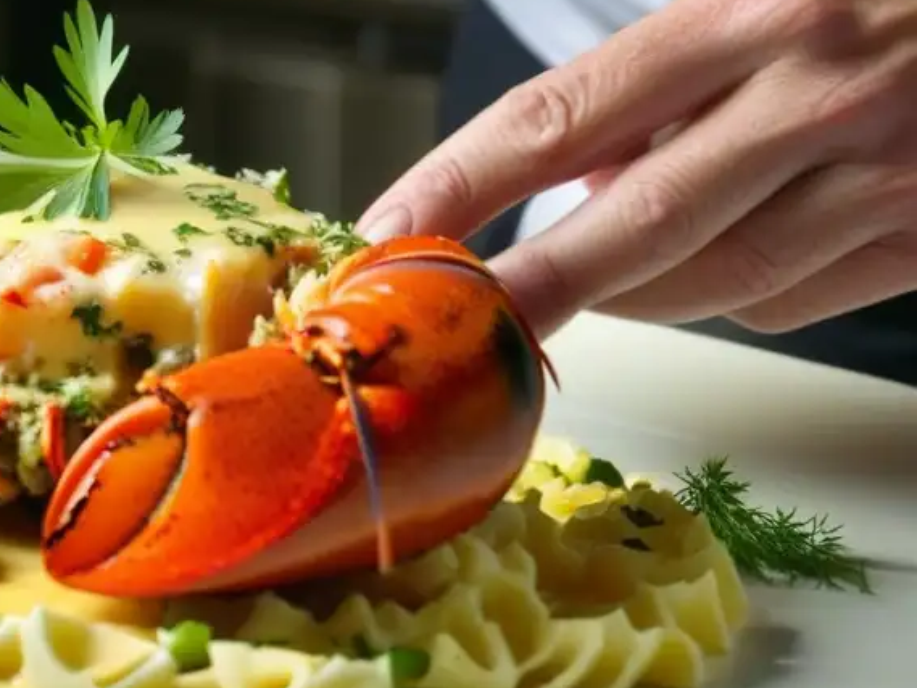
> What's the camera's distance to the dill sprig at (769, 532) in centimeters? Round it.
84
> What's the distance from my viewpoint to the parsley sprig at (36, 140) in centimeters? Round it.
82
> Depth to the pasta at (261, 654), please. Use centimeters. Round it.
74
